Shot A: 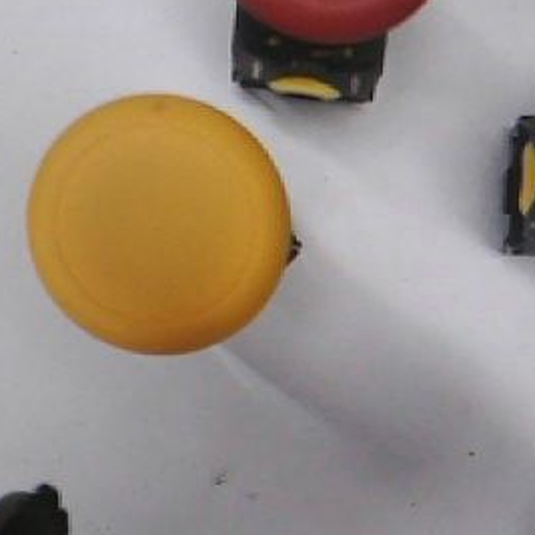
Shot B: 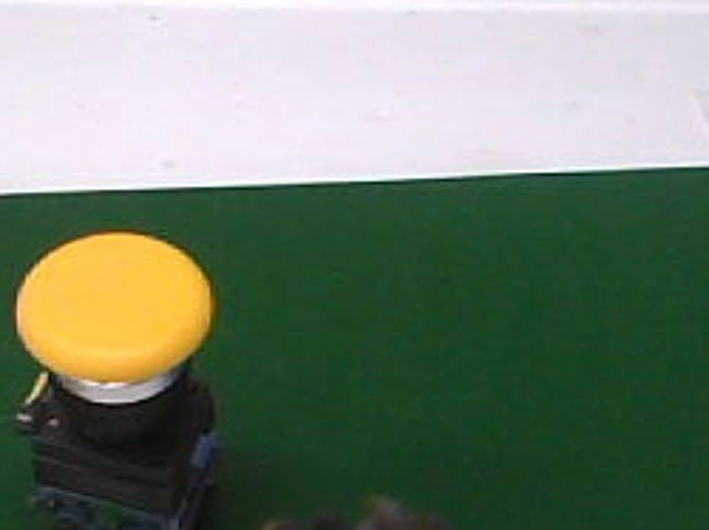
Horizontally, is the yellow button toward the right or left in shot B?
left
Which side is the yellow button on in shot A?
left
